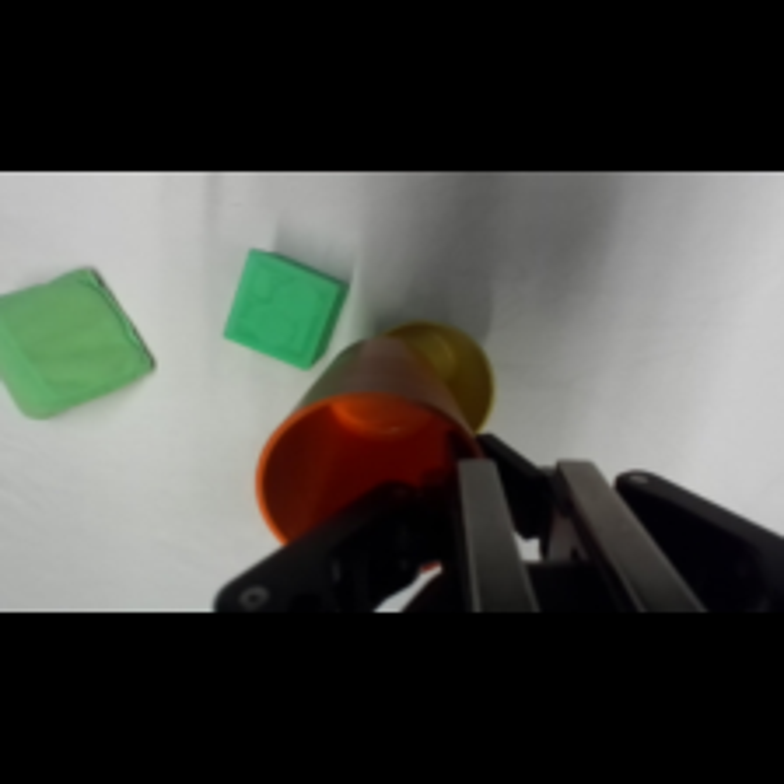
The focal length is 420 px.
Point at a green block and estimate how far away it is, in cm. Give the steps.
Location: (285, 309)
Opposite edges: (239, 292), (331, 327)
Apparent size = sqrt((331 - 239)^2 + (327 - 292)^2) = 98 px
Actual size: about 5.7 cm
Depth = focal length * actual size / apparent size = 420 * 5.7 / 98 = 24.4 cm
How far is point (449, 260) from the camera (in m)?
0.290
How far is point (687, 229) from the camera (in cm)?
28.1
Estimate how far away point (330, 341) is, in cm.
30.5
